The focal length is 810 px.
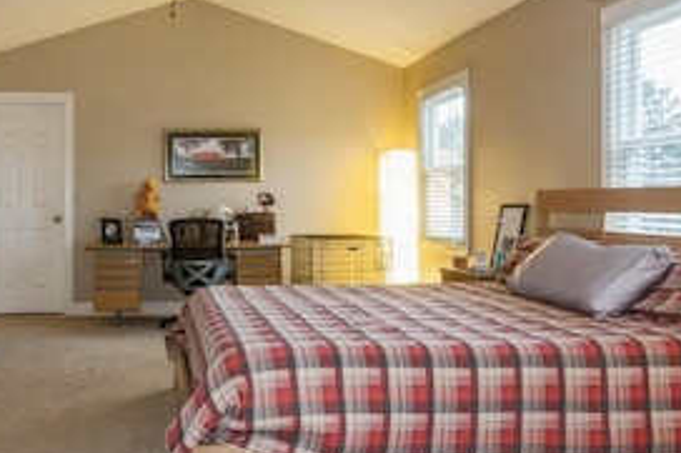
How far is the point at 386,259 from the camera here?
734 cm

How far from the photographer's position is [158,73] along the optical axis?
730 cm

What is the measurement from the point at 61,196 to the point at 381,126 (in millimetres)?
3042

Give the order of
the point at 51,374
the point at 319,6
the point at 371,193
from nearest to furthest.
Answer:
the point at 51,374 < the point at 319,6 < the point at 371,193

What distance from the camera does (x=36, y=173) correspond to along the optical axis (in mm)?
7126

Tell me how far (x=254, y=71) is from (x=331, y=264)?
1.92 meters

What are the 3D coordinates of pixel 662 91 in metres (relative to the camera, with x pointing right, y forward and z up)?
(1.46, 3.95, 0.63)

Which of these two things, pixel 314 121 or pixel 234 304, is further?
pixel 314 121

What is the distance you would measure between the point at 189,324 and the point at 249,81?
13.6ft

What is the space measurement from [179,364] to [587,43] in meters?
2.77

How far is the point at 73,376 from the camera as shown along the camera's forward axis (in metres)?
4.74

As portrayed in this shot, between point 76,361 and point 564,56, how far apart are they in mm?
3552

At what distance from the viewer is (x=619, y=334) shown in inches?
114

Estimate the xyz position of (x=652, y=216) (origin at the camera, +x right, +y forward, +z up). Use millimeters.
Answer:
(1449, 4042, 48)

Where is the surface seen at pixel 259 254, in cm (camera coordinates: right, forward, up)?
(-71, 683, -23)

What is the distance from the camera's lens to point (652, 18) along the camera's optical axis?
4.02 m

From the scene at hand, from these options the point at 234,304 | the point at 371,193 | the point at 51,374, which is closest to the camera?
the point at 234,304

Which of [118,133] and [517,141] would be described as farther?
[118,133]

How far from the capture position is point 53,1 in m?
6.14

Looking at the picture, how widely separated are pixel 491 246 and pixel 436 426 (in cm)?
330

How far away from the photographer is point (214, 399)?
2.42 meters

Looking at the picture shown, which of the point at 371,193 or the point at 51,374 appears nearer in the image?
the point at 51,374

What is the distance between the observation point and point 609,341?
2.78 metres
